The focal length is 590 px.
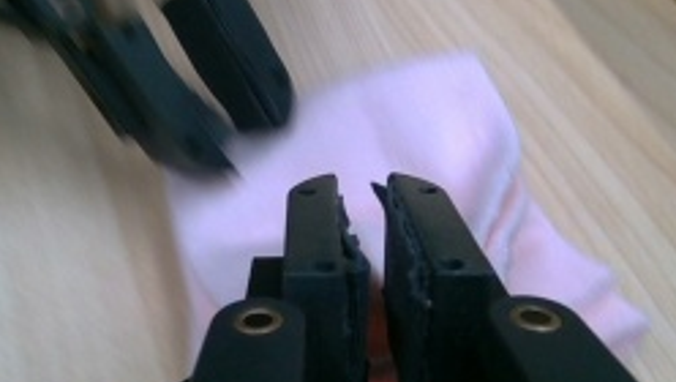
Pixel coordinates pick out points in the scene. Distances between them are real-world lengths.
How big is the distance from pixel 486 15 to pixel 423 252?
134 mm

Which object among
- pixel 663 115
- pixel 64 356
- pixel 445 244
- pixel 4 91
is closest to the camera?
pixel 445 244

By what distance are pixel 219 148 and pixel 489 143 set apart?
0.200 ft

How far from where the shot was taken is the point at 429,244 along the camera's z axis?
76 mm

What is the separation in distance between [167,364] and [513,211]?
82mm

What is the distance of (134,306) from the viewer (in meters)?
0.13

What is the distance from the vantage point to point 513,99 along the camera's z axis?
0.17 metres

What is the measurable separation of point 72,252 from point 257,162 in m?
0.05

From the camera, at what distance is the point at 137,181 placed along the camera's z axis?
0.15 m

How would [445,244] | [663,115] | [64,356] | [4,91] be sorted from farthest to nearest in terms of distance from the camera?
[663,115] > [4,91] > [64,356] > [445,244]

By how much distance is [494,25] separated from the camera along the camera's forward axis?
18.7cm

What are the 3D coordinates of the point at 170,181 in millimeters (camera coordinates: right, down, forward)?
(-41, -2, 142)

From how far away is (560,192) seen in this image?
162 mm

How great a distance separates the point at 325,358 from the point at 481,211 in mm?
58

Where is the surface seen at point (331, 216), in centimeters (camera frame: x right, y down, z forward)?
(-0.1, 0.4, 8.4)

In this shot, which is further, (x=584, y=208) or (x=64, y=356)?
(x=584, y=208)

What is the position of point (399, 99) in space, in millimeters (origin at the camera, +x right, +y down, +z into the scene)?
(15, -23, 150)

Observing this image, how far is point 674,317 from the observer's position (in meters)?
0.15

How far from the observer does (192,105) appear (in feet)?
0.42

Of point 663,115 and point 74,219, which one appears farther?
point 663,115

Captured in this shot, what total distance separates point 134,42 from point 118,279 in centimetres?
5.5

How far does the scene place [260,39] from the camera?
0.14m

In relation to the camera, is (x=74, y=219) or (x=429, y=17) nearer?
(x=74, y=219)
